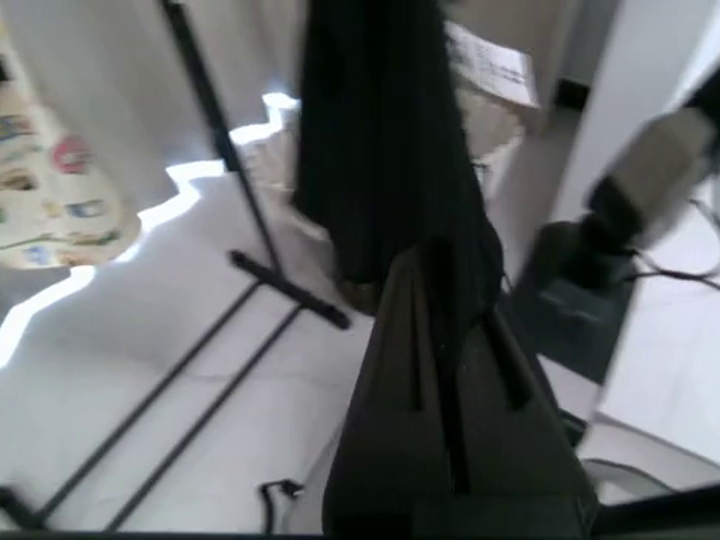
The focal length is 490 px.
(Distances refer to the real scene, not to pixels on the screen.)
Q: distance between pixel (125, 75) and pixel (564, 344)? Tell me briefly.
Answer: The distance is about 1.16 metres.
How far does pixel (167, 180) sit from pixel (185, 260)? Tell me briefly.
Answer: About 0.25 metres.
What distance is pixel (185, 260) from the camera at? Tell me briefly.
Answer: Pixel (185, 260) sits about 1.36 metres away.
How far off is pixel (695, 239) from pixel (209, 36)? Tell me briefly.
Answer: ~1.44 metres
